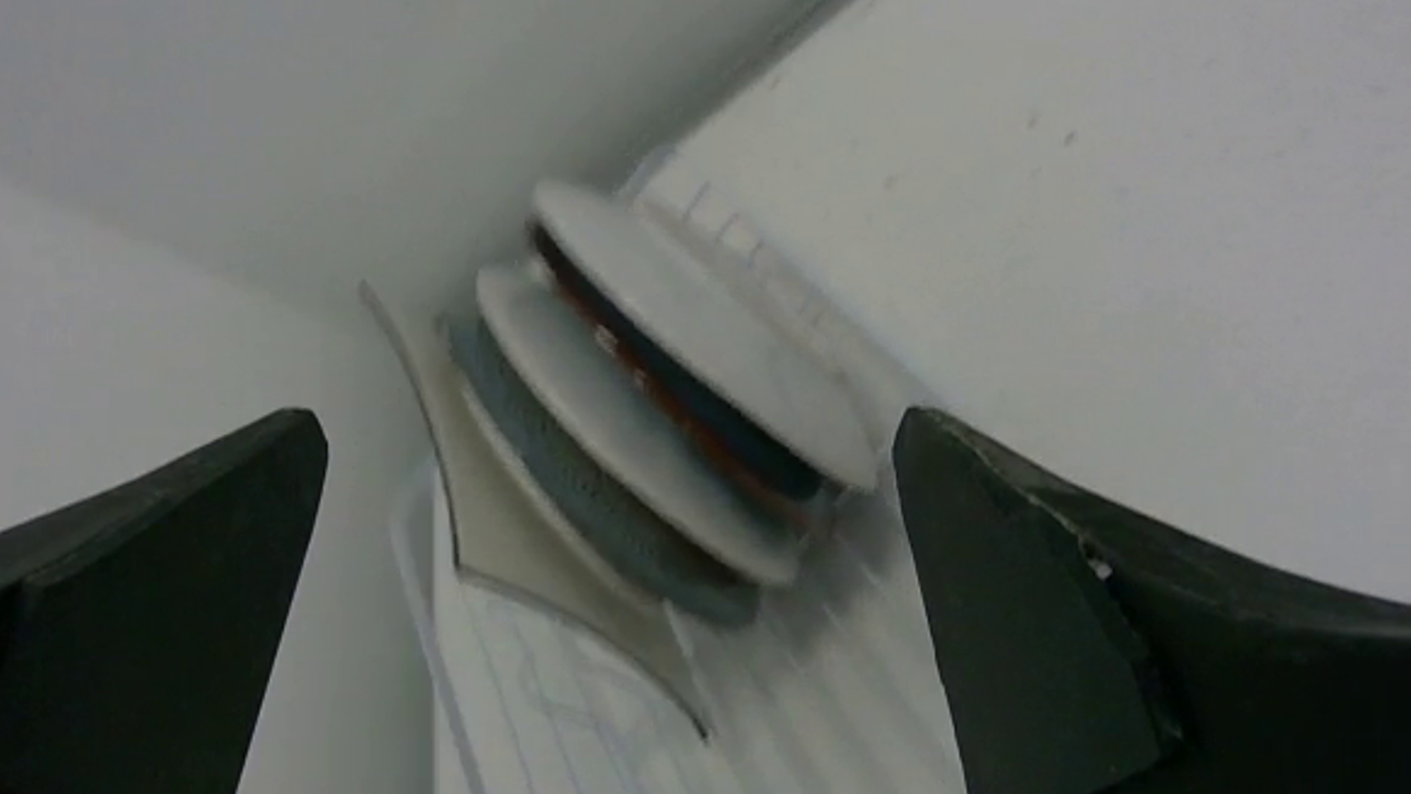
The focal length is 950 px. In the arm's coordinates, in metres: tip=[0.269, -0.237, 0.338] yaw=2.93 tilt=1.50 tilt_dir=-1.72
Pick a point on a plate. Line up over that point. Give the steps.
Plate: pixel (545, 341)
Where the gripper would land: (1224, 726)
Offset right in the image ≈ -0.164 m
Offset up in the image ≈ 0.148 m
Image right, in the arm's axes = (cos(yaw), sin(yaw)) = (cos(2.93), sin(2.93)) = (-0.978, 0.210)
Image up, in the arm's axes = (-sin(yaw), cos(yaw)) = (-0.210, -0.978)
Move = offset right × image right + offset up × image up = -0.164 × (-0.978, 0.210) + 0.148 × (-0.210, -0.978) = (0.129, -0.179) m
Goal = tip + move = (0.269, -0.237) + (0.129, -0.179) = (0.398, -0.416) m
Length of the move = √(0.129² + (-0.179)²) = 0.221 m
Lined up before moving (within 0.02 m)? 0.221 ≥ 0.02, so no
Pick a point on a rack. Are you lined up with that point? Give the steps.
Rack: pixel (824, 783)
Where the gripper would land: (1224, 726)
Offset right in the image ≈ -0.181 m
Offset up in the image ≈ -0.001 m
Image right, in the arm's axes = (cos(yaw), sin(yaw)) = (cos(2.93), sin(2.93)) = (-0.978, 0.210)
Image up, in the arm's axes = (-sin(yaw), cos(yaw)) = (-0.210, -0.978)
Move = offset right × image right + offset up × image up = -0.181 × (-0.978, 0.210) + (-0.001) × (-0.210, -0.978) = (0.177, -0.037) m
Goal = tip + move = (0.269, -0.237) + (0.177, -0.037) = (0.446, -0.274) m
Length of the move = √(0.177² + (-0.037)²) = 0.181 m
Lined up (within 0.02 m)? 0.181 ≥ 0.02, so no
